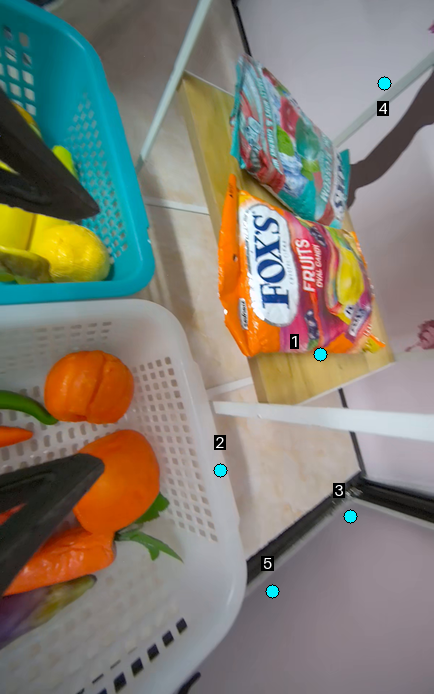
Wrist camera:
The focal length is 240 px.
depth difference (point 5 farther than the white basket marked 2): 146 mm.
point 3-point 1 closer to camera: Point 1.
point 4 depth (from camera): 417 mm.
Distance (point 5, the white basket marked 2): 301 mm.
